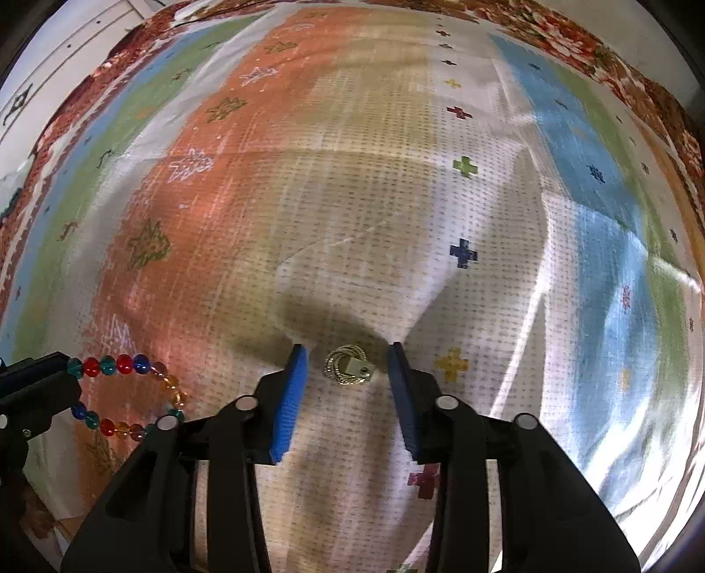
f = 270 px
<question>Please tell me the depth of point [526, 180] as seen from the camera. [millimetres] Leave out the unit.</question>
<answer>138</answer>
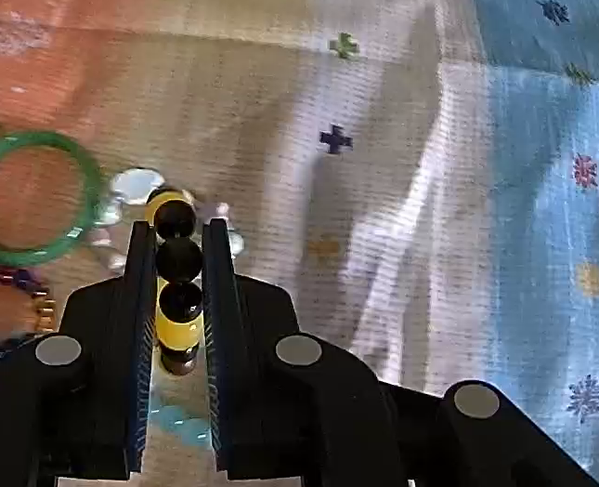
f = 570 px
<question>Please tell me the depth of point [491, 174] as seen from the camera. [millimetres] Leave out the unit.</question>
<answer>273</answer>
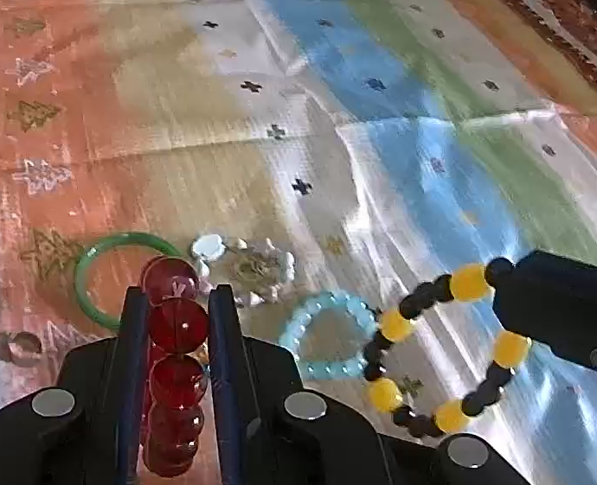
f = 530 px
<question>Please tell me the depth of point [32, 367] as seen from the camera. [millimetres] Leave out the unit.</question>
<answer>257</answer>
